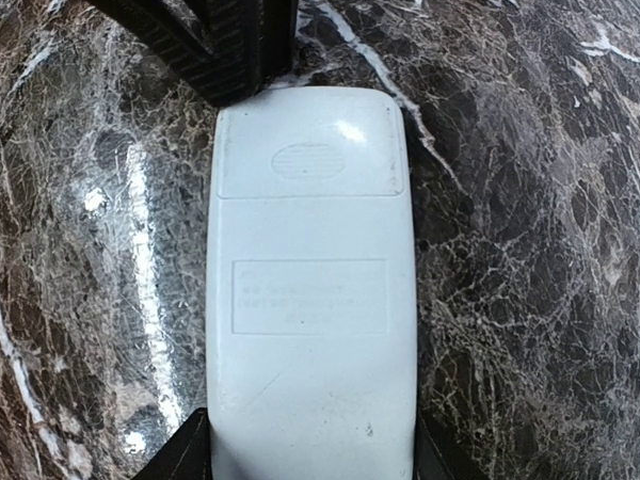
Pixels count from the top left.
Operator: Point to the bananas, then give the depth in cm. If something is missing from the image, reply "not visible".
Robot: not visible
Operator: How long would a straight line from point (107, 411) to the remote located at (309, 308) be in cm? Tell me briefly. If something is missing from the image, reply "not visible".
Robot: Measured in 3D, the distance from point (107, 411) to the remote located at (309, 308) is 7.7 cm.
